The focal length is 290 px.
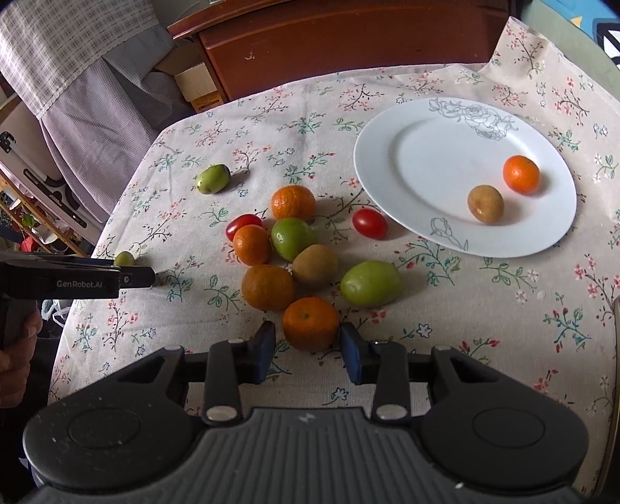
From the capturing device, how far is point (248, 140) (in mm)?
318

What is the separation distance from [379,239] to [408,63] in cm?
29.1

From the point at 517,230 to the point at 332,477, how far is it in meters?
0.20

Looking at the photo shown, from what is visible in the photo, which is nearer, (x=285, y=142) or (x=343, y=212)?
(x=343, y=212)

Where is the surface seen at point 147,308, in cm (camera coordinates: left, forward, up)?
(13.7, 22.1, -4.2)

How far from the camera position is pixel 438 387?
2.83 inches

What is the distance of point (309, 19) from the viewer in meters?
0.27

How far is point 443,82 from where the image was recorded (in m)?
0.29

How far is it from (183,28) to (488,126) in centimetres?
39.5

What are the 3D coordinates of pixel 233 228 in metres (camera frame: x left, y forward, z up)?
(0.057, 0.222, 0.025)

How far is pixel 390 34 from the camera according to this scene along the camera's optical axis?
276 millimetres

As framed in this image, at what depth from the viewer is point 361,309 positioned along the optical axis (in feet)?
0.57

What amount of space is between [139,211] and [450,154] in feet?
1.12

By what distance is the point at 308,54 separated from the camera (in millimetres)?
317

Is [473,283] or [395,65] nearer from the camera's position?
[473,283]

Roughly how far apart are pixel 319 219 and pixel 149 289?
0.532 feet

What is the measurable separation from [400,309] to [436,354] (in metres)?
0.09

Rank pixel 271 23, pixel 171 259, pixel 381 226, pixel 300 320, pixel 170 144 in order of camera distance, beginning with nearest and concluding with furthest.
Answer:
1. pixel 300 320
2. pixel 381 226
3. pixel 171 259
4. pixel 271 23
5. pixel 170 144

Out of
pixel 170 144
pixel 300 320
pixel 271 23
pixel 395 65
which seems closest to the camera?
pixel 300 320

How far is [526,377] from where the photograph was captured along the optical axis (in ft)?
0.39

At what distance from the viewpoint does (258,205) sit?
249 mm

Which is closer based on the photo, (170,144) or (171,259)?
(171,259)

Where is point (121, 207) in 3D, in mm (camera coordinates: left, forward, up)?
(242, 319, 69)
